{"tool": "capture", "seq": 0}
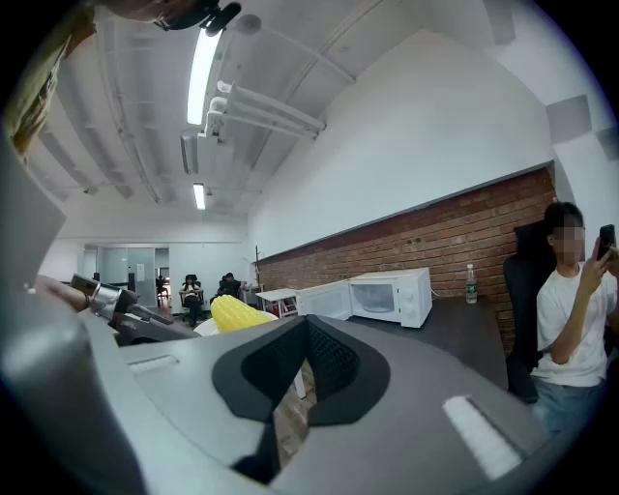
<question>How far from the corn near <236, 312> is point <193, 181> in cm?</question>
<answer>about 366 cm</answer>
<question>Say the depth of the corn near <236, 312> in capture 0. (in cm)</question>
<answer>about 18 cm</answer>
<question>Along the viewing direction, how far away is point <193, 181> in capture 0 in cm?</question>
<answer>about 251 cm</answer>
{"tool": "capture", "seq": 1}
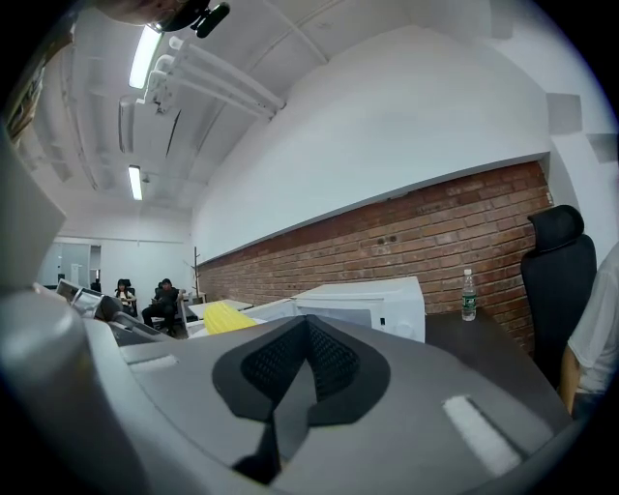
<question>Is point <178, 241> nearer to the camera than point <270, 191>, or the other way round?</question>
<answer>point <270, 191></answer>
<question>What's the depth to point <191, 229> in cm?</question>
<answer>about 331 cm</answer>
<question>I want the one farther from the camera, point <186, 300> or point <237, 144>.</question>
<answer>point <186, 300></answer>
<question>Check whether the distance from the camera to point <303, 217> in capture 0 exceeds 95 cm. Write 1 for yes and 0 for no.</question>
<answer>1</answer>
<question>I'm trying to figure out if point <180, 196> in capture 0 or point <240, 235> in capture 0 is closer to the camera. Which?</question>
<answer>point <180, 196> in capture 0</answer>
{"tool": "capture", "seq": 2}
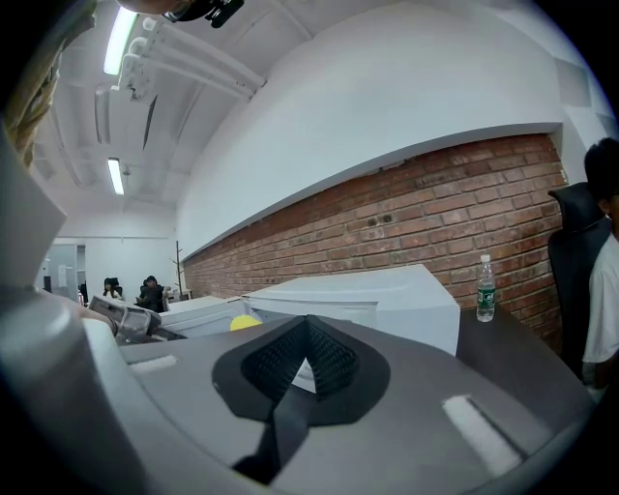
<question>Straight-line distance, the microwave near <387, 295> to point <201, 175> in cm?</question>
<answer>about 249 cm</answer>
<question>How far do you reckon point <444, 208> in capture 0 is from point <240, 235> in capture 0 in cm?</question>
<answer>about 474 cm</answer>
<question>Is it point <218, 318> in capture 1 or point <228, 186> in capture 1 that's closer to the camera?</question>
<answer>point <218, 318> in capture 1</answer>
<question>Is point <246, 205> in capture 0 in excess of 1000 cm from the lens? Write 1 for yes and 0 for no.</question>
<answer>0</answer>
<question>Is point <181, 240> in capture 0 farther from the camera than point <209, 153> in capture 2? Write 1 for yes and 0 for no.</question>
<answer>1</answer>
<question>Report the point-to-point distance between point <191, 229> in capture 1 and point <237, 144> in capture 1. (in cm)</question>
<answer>about 283 cm</answer>
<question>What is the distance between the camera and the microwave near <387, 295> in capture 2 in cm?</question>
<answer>about 20 cm</answer>
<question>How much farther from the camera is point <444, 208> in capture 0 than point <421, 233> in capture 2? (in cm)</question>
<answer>27 cm</answer>
